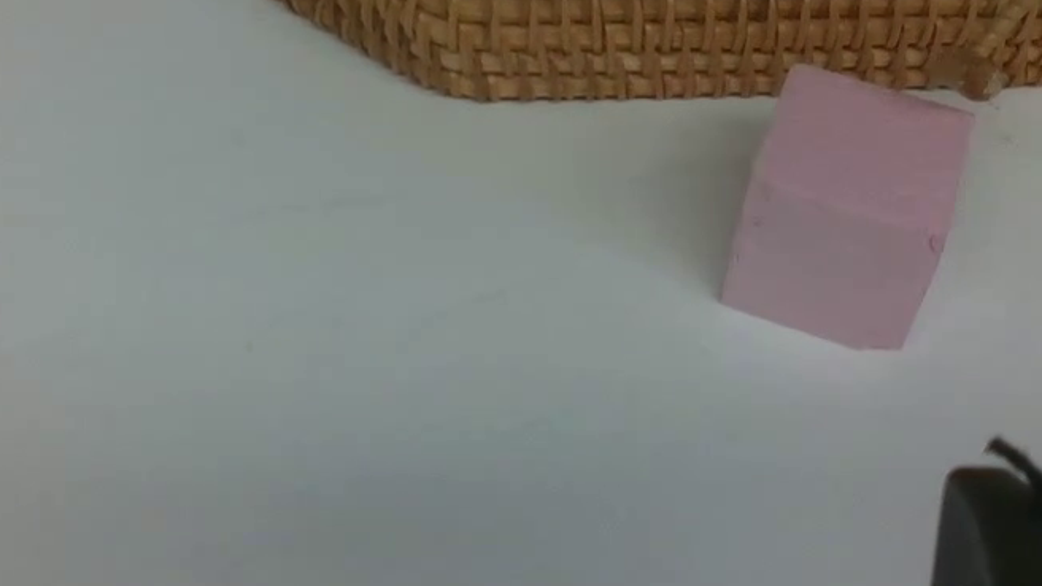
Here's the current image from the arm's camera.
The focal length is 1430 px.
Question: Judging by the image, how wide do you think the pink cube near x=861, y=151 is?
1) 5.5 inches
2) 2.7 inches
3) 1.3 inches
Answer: 3

